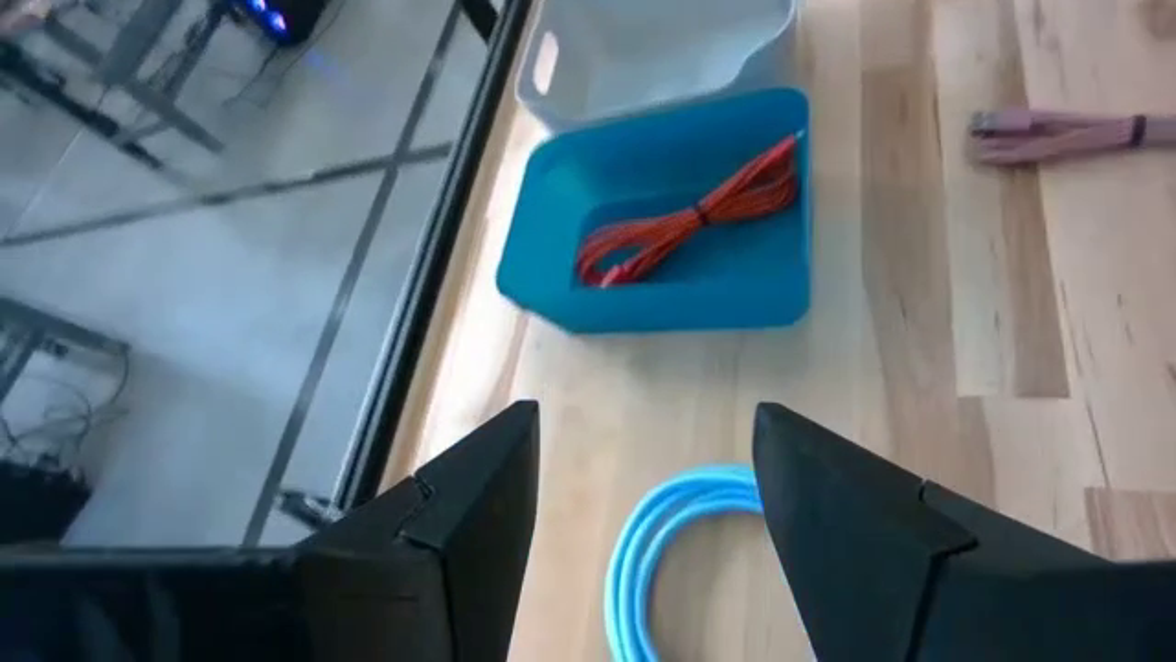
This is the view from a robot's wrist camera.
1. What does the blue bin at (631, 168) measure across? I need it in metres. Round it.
About 0.20m.
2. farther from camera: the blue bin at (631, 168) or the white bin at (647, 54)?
The white bin.
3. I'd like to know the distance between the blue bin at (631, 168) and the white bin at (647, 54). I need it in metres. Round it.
About 0.17m.
